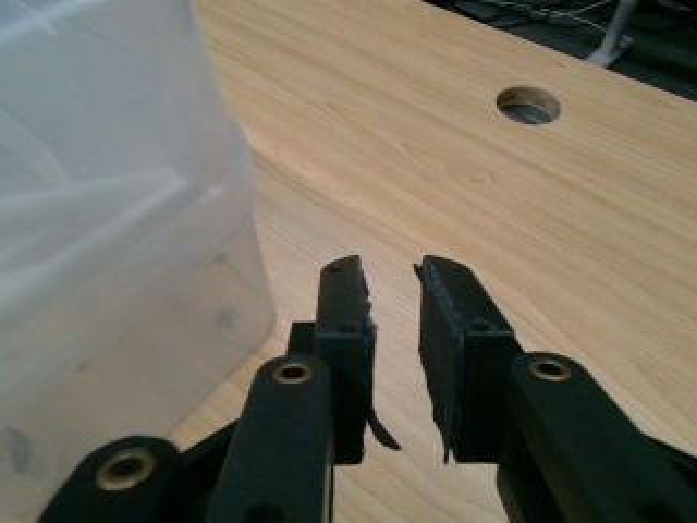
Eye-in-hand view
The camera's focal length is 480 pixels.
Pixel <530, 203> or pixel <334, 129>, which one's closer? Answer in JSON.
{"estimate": "pixel <530, 203>"}
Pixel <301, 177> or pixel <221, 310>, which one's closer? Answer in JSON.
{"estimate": "pixel <221, 310>"}
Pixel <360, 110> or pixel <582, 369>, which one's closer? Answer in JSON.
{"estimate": "pixel <582, 369>"}
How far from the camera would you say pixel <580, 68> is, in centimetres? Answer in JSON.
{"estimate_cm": 39.5}
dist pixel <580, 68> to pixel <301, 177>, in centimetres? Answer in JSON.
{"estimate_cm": 26.0}
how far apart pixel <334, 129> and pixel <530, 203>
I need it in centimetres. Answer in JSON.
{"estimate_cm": 15.1}
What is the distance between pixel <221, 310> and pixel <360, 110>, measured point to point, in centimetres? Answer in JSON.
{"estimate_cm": 22.2}
